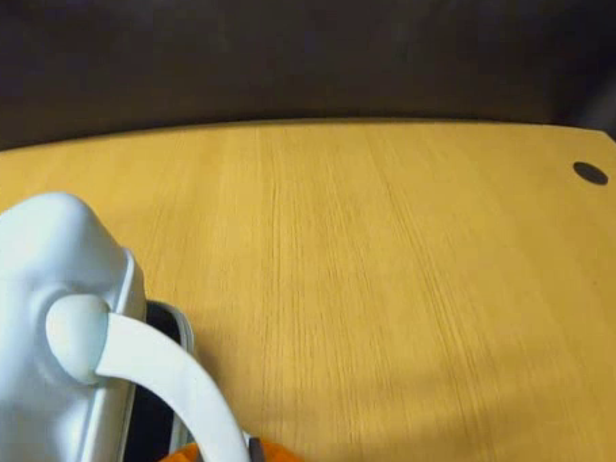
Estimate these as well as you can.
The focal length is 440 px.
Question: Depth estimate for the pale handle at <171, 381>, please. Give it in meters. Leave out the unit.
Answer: 0.118

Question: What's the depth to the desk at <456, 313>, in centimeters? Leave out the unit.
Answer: 34.0

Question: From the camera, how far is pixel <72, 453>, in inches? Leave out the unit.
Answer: 4.3

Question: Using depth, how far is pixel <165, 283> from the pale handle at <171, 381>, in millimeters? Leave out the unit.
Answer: 261

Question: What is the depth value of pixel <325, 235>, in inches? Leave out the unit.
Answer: 16.2

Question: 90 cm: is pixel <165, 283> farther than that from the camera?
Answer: Nope.

